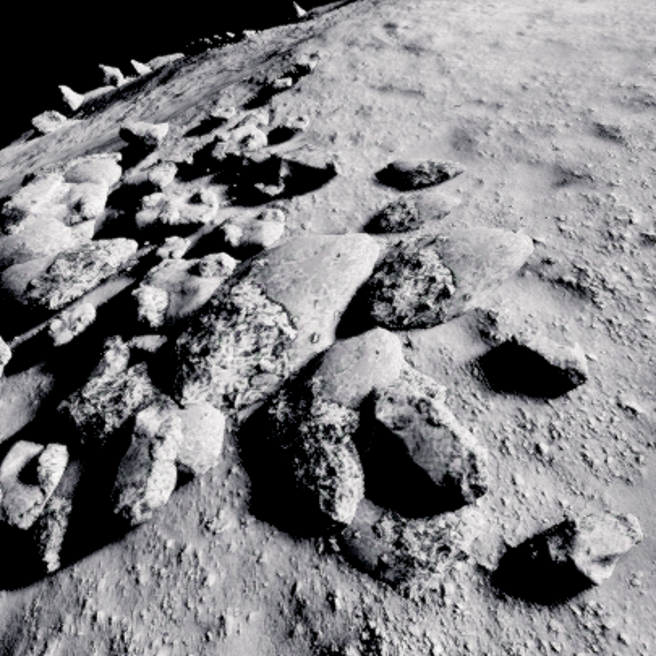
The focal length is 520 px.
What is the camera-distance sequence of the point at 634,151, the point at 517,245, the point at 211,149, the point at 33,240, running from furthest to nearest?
the point at 211,149 > the point at 33,240 > the point at 634,151 > the point at 517,245

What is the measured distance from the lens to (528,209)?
21.3 feet

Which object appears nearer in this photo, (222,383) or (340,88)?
(222,383)

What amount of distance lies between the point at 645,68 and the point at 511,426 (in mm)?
7415

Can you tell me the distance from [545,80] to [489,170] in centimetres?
302

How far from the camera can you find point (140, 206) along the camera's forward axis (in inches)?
317

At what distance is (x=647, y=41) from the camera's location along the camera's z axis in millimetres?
9244

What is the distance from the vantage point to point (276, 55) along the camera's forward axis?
20.4m

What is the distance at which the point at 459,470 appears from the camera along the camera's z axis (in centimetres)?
400

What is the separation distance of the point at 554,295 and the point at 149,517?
14.7 feet

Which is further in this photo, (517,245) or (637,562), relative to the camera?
(517,245)

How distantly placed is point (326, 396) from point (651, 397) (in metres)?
2.77

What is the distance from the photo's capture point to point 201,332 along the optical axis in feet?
18.5

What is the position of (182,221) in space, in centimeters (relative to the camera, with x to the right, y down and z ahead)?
(-216, -159, 761)

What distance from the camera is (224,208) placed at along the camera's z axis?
8111mm

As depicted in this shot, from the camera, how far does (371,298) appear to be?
5603 mm

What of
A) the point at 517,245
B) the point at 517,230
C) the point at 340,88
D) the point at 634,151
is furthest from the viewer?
the point at 340,88

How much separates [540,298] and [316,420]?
267 centimetres

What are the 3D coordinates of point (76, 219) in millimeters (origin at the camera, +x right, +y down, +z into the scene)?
(-3995, -1737, 8189)

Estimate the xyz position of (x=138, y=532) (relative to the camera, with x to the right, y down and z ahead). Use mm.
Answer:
(-1689, 1811, 4667)

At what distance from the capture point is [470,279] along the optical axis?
5537 millimetres

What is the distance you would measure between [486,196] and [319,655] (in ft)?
18.3

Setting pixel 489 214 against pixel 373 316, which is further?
pixel 489 214
